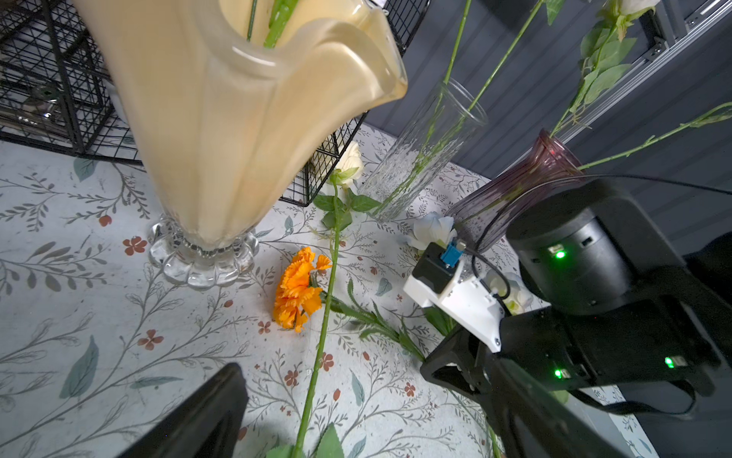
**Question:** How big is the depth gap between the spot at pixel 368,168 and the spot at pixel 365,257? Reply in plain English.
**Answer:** The front-to-back separation from the spot at pixel 365,257 back to the spot at pixel 368,168 is 4.7 in.

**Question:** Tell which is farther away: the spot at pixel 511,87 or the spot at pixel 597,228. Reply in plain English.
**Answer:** As for the spot at pixel 511,87 and the spot at pixel 597,228, the farther away is the spot at pixel 511,87.

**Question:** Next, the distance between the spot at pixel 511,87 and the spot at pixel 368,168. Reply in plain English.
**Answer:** Straight-line distance, the spot at pixel 511,87 to the spot at pixel 368,168: 15.8 in.

